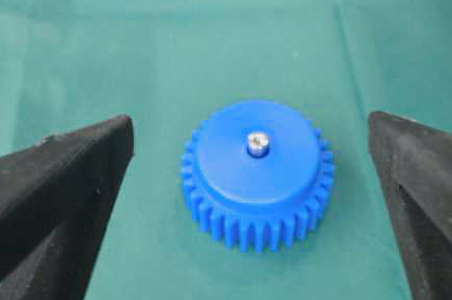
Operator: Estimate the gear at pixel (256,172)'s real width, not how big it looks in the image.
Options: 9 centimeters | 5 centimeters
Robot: 9 centimeters
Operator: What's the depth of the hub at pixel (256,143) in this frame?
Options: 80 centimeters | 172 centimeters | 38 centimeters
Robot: 38 centimeters
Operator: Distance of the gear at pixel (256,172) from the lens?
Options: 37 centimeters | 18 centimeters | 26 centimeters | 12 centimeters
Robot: 37 centimeters
